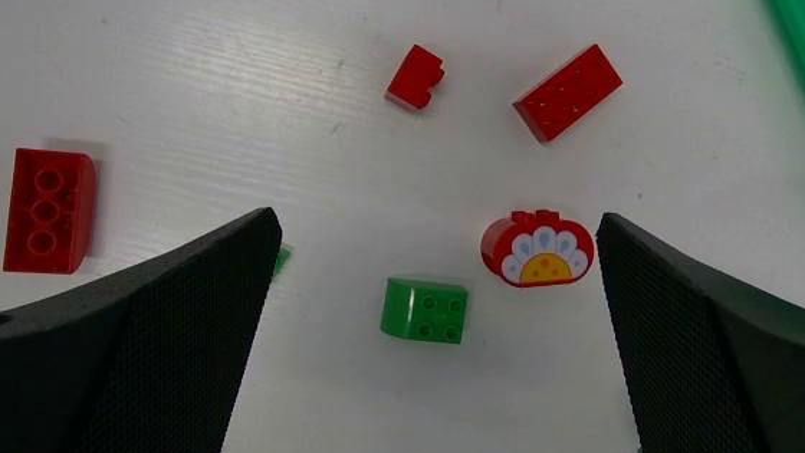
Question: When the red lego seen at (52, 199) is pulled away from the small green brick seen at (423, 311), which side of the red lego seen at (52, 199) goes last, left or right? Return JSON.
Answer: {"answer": "right"}

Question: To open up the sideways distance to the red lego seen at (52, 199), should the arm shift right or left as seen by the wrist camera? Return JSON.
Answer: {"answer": "right"}

